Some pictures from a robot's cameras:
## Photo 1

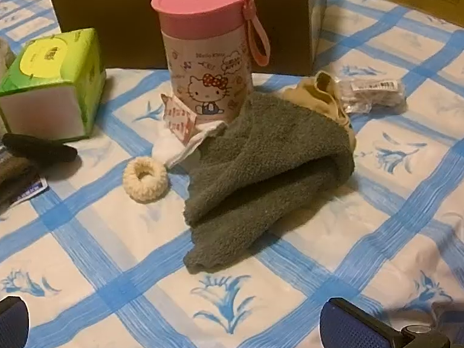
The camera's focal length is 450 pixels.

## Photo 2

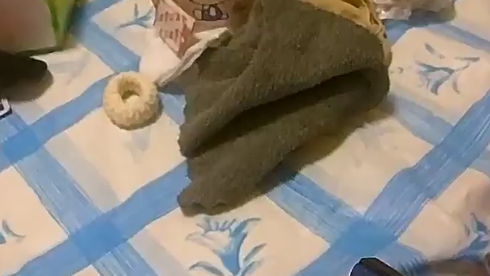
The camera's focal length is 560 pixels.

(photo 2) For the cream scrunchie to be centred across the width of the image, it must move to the right.
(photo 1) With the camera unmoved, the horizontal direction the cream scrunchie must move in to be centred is right.
